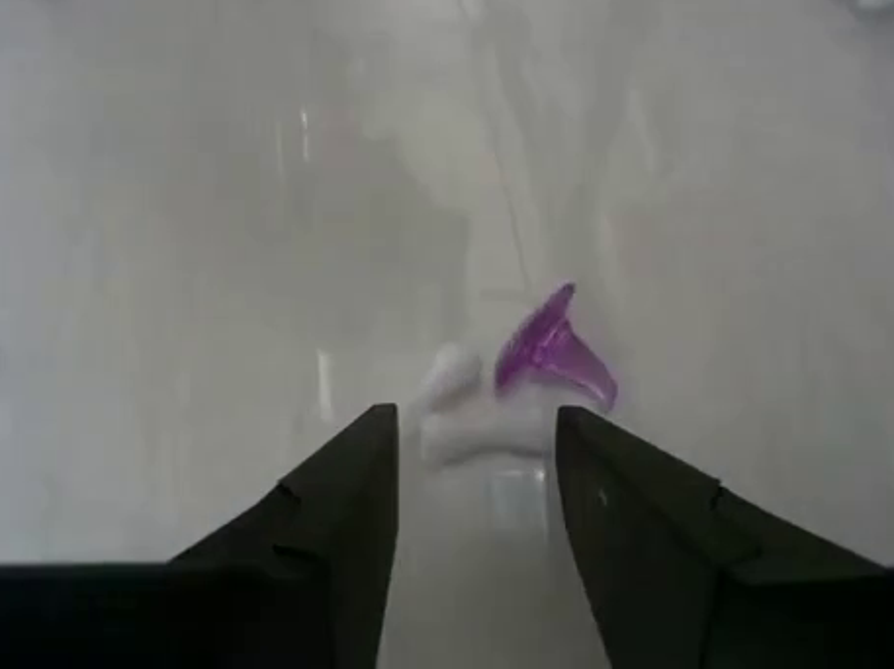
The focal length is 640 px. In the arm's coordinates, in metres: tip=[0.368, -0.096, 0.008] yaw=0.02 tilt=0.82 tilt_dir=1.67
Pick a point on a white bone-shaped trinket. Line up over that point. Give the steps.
White bone-shaped trinket: at (460, 429)
Spot straight below the gripper: (481, 449)
Error right in the picture ≈ -0.004 m
Error up in the picture ≈ 0.004 m
Picture right, in the arm's axes = (cos(yaw), sin(yaw)) = (cos(0.02), sin(0.02)) = (1.000, 0.020)
Picture up, in the arm's axes = (-sin(yaw), cos(yaw)) = (-0.020, 1.000)
Move = error right × picture right + error up × picture up = -0.004 × (1.000, 0.020) + 0.004 × (-0.020, 1.000) = (-0.004, 0.004) m
New position = tip + move = (0.368, -0.096) + (-0.004, 0.004) = (0.364, -0.092) m
Distance to move = √((-0.004)² + 0.004²) = 0.006 m
Lined up before moving (within 0.02 m)? 0.006 < 0.02, so yes
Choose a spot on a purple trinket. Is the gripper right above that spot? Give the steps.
Purple trinket: at (554, 349)
Spot straight below the gripper: (481, 449)
Error right in the picture ≈ 0.015 m
Error up in the picture ≈ 0.020 m
Picture right, in the arm's axes = (cos(yaw), sin(yaw)) = (cos(0.02), sin(0.02)) = (1.000, 0.020)
Picture up, in the arm's axes = (-sin(yaw), cos(yaw)) = (-0.020, 1.000)
Move = error right × picture right + error up × picture up = 0.015 × (1.000, 0.020) + 0.020 × (-0.020, 1.000) = (0.015, 0.020) m
New position = tip + move = (0.368, -0.096) + (0.015, 0.020) = (0.383, -0.076) m
Distance to move = √(0.015² + 0.020²) = 0.025 m
Lined up (within 0.02 m)? 0.025 ≥ 0.02, so no
